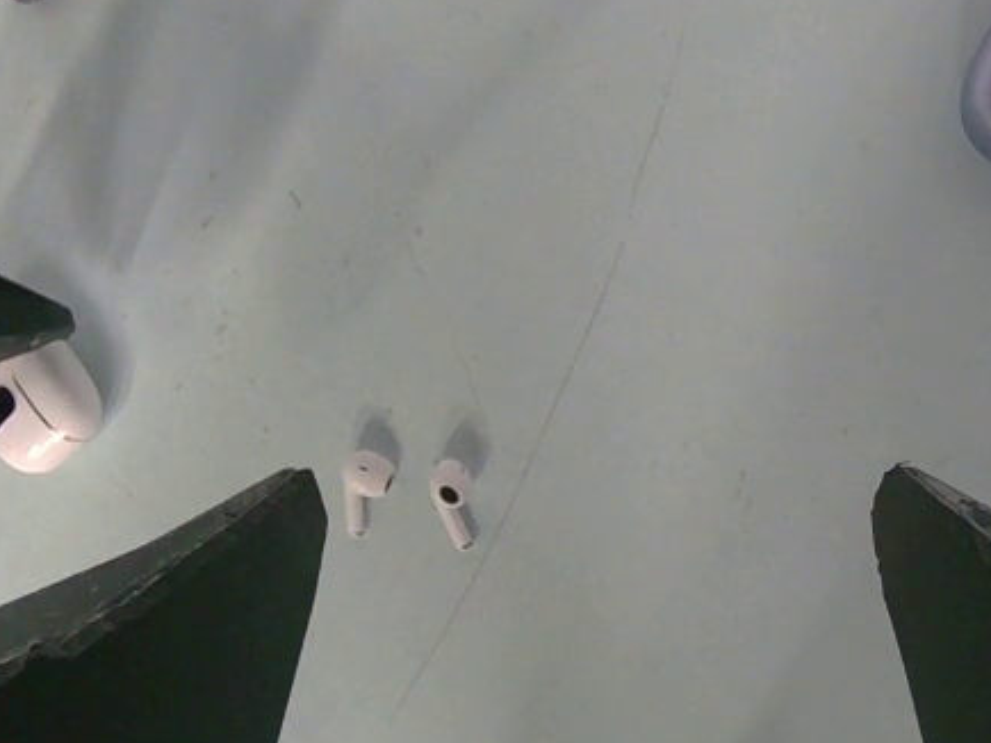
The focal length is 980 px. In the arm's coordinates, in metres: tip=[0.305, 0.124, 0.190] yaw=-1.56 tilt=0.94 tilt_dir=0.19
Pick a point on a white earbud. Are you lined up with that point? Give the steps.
White earbud: at (447, 477)
Where the gripper would land, going straight down: (724, 441)
Gap right in the picture: about -0.094 m
Gap up in the picture: about -0.014 m
Picture right, in the arm's axes = (cos(yaw), sin(yaw)) = (cos(-1.56), sin(-1.56)) = (0.011, -1.000)
Picture up, in the arm's axes = (-sin(yaw), cos(yaw)) = (1.000, 0.011)
Move = gap right * picture right + gap up * picture up = -0.094 * (0.011, -1.000) + (-0.014) * (1.000, 0.011) = (-0.015, 0.094) m
Goal = tip + move = (0.305, 0.124) + (-0.015, 0.094) = (0.290, 0.218) m
Length of the move = sqrt((-0.015)^2 + 0.094^2) = 0.095 m
Lined up (within 0.02 m)? 0.095 >= 0.02, so no
